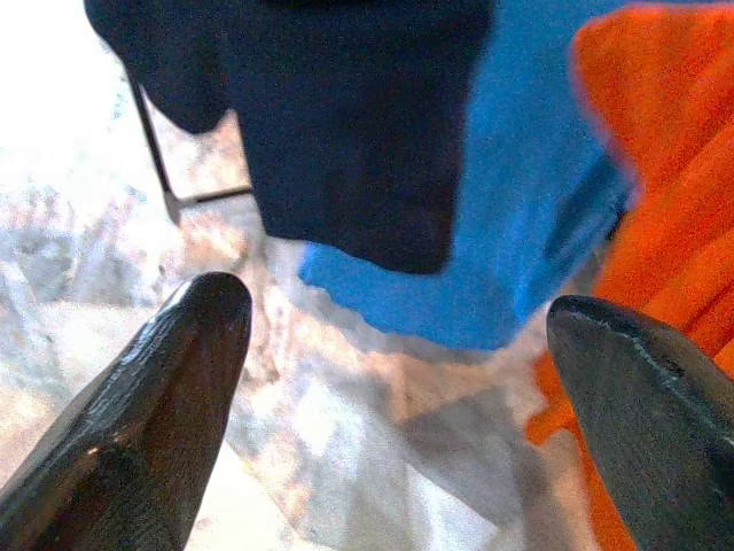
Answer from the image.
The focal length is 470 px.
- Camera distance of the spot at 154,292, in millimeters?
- 839 millimeters
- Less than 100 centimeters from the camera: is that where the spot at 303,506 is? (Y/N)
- Y
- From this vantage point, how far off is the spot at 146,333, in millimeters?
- 73 millimeters
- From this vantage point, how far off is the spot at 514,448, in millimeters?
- 786 millimeters
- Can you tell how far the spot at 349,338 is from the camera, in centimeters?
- 84.3 centimeters
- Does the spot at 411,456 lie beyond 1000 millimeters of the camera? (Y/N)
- N
